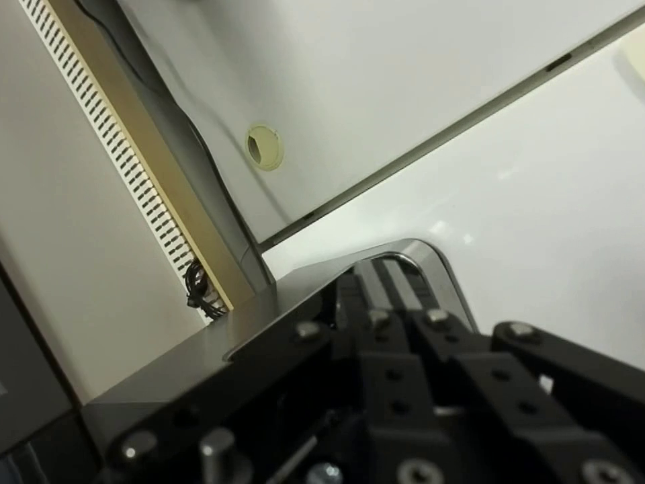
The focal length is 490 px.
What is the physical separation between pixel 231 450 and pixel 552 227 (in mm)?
376

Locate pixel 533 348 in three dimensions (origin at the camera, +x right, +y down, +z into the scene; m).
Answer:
(0.050, 0.025, 0.120)

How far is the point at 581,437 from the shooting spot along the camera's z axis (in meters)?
0.083

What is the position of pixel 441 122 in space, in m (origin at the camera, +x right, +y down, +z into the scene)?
(0.133, -0.135, 0.564)

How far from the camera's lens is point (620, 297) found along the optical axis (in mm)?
389

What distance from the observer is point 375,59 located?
583mm

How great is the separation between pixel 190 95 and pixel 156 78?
0.069 metres

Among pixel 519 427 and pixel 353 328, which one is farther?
pixel 353 328

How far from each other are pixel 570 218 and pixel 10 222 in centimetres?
62.5

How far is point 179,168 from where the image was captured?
71.6cm

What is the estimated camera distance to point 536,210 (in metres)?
0.404

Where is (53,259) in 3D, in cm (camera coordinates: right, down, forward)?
(-35.3, 2.2, 62.5)

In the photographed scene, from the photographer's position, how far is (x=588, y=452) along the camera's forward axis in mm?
79

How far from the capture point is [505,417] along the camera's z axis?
0.090 metres

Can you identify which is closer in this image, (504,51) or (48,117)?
(504,51)

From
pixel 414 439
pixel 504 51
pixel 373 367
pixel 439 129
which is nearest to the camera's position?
pixel 414 439

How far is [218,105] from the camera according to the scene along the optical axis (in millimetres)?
744

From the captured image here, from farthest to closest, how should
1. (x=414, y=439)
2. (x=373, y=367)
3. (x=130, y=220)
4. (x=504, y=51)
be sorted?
(x=130, y=220), (x=504, y=51), (x=373, y=367), (x=414, y=439)

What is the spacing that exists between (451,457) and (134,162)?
69.4 centimetres

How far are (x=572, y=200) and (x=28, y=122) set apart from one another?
67.9 centimetres

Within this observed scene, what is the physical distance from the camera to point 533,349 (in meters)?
0.120

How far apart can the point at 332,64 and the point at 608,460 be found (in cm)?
59.6

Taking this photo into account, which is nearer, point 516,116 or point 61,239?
point 516,116
